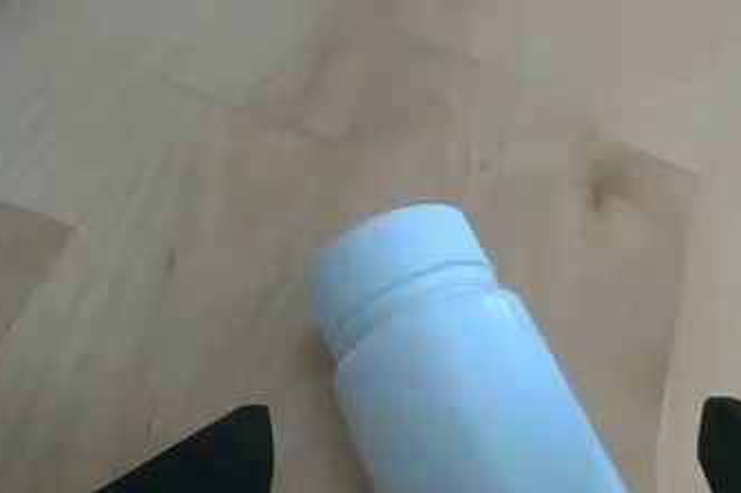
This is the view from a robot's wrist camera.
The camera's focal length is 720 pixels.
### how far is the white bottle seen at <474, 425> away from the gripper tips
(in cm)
The white bottle seen at <474, 425> is 0.3 centimeters away.

